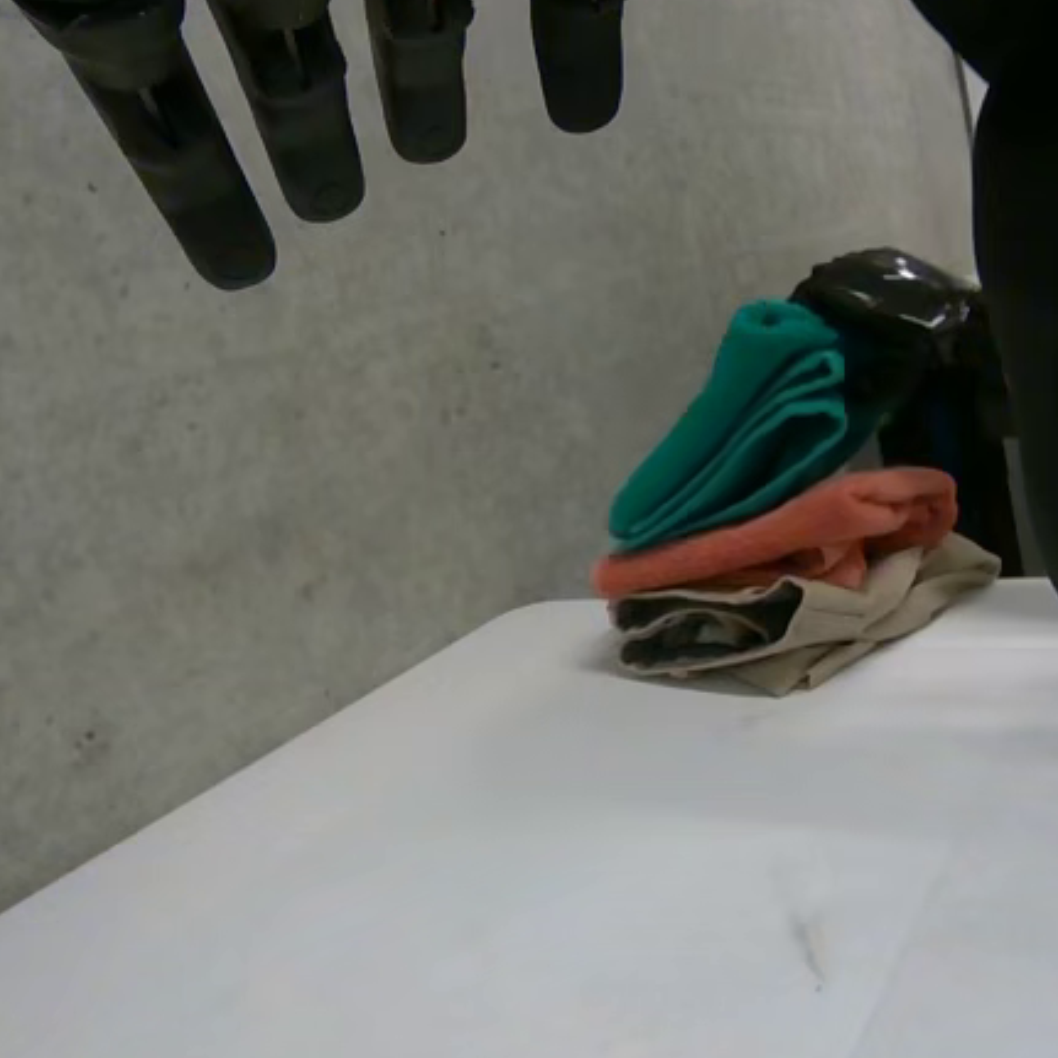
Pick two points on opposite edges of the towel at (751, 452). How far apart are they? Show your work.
Actual size ≈ 15.7 cm
Edges: (700, 532), (831, 330)
Size in pixels = √((831 - 700)² + (532 - 330)²) = 241 px
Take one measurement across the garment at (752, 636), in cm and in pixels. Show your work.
Actual size ≈ 23.8 cm
Edges: (622, 662), (955, 598)
Size in pixels = √((955 - 622)² + (662 - 598)²) = 339 px
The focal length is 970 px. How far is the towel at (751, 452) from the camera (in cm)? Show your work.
Distance from the camera = focal length · actual size / size in pixels = 970 · 15.7 / 241 = 63.2 cm
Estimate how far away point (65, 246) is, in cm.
67.2
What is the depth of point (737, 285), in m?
1.457
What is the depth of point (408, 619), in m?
0.893
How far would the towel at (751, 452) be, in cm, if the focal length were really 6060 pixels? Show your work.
Distance from the camera = focal length · actual size / size in pixels = 6060 · 15.7 / 241 = 394.8 cm
